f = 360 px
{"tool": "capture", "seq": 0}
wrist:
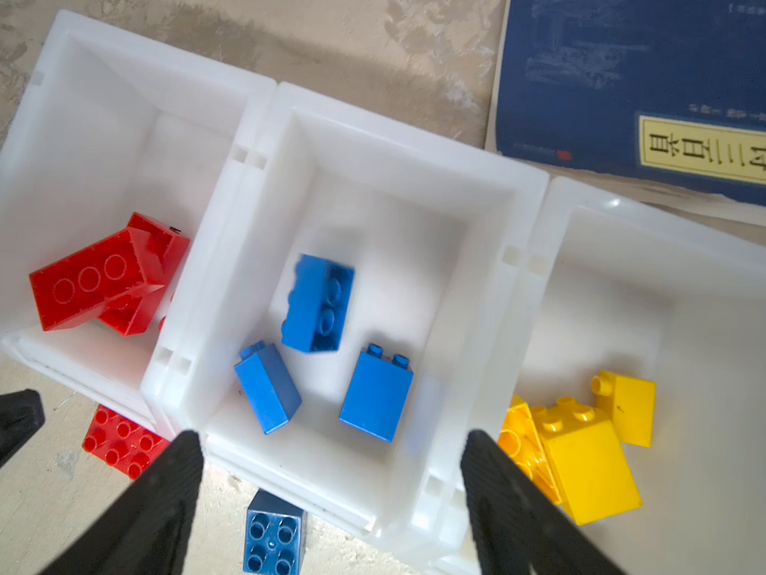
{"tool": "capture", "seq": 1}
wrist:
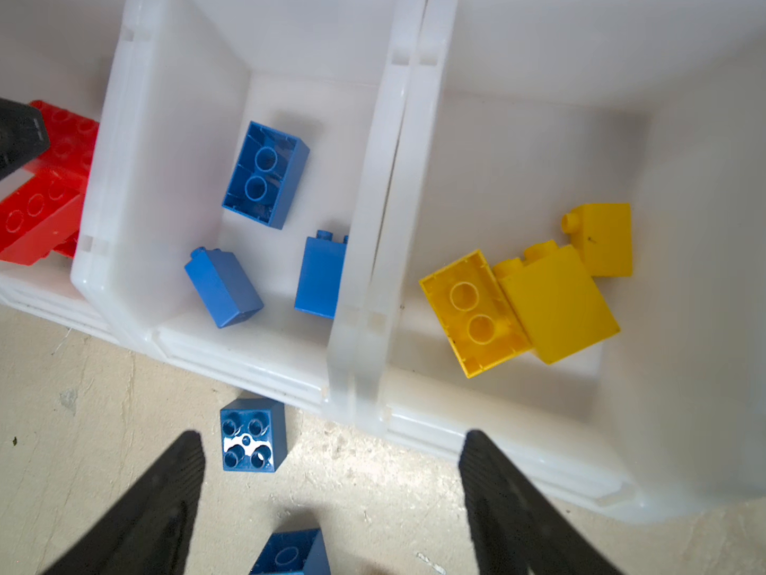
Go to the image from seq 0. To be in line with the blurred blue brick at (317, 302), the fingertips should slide 0.006 metres to the left.
